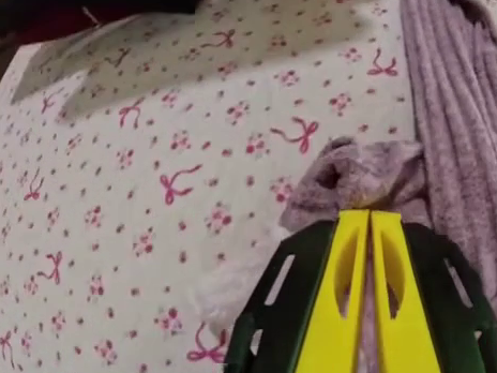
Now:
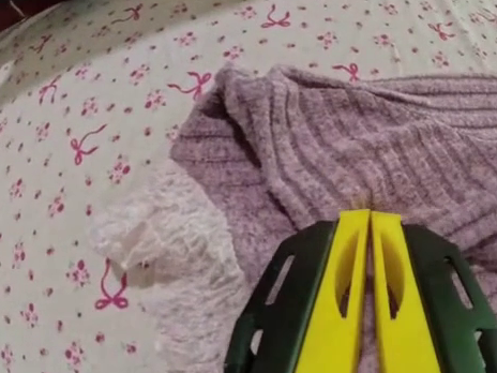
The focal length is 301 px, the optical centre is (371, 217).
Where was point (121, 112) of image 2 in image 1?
[218, 153]
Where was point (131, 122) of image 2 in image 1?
[230, 167]
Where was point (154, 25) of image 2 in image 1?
[250, 57]
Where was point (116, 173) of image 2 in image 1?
[214, 222]
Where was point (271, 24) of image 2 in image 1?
[378, 71]
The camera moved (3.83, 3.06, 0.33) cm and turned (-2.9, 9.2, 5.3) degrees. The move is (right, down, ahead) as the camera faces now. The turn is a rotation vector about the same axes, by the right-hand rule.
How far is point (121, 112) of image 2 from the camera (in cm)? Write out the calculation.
Match in image 1: (218, 153)
Lens distortion: too large to triangulate
Depth ≈ 15.0 cm
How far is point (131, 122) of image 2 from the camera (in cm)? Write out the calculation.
Match in image 1: (230, 167)
Lens distortion: too large to triangulate
Depth ≈ 15.0 cm
